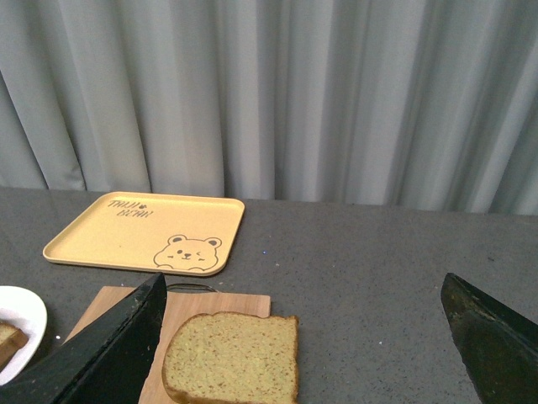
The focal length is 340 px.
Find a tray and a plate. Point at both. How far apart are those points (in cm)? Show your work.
Tray: at (143, 231), depth ≈ 61.4 cm
Plate: at (17, 310), depth ≈ 42.4 cm
Difference in the image plane ≈ 12.6 cm
Depth difference = 61.4 - 42.4 = 19.0 cm
Straight-line distance = √(difference in the image plane² + depth difference²) = √(12.6² + 19.0²) = 22.8 cm
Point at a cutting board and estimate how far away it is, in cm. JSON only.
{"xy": [218, 301], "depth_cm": 45.4}
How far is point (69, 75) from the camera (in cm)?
62.2
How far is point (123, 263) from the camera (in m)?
0.54
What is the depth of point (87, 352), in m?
0.07
